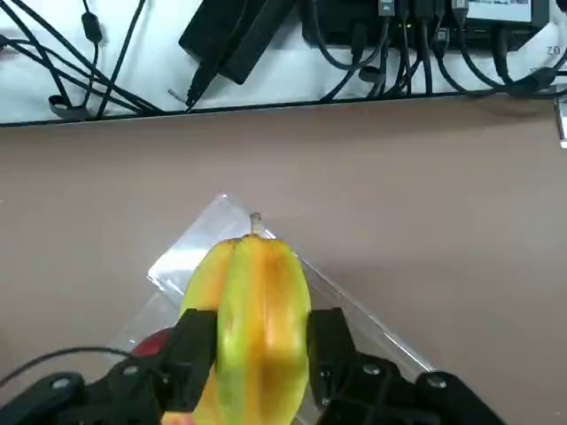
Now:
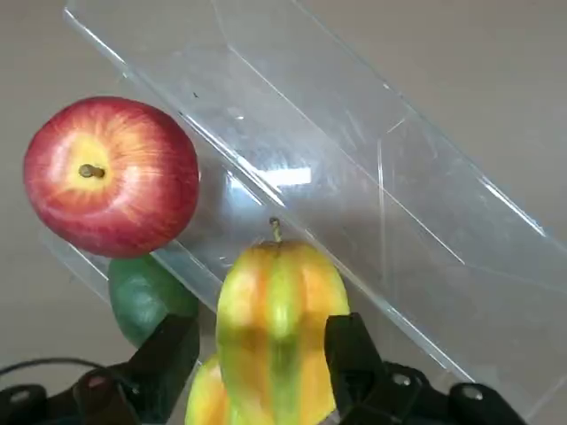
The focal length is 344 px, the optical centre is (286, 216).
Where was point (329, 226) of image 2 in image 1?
hidden
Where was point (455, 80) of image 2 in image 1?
[426, 249]
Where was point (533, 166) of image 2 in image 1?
[495, 317]
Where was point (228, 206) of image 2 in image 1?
hidden
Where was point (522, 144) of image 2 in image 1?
[484, 299]
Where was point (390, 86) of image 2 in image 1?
[374, 255]
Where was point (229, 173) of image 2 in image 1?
hidden
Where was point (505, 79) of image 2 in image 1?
[464, 247]
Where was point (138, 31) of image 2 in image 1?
[168, 214]
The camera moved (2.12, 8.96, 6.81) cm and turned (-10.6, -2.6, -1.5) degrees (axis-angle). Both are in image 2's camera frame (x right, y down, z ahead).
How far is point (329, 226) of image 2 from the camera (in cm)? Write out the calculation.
In image 1: hidden, so can't triangulate
Depth by eye: about 30.5 cm
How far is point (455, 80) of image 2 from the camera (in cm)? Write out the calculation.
In image 1: (426, 249)
Lens distortion: small
Corrected for the turn = (426, 249) rotated by (10.6, 2.6, 1.5) degrees = (444, 189)
Parallax in y = 189 - 80 = 109 px
Pixels from centre = 189 - 216 = -27 px
Depth = (focal length * move down - pixels from centre * move ahead) / parallax = (344 * 8.96 - (-27) * 6.81) / 109 = (3082.24 - (-183.87)) / 109 = 3266.11 / 109 = 30.0 cm
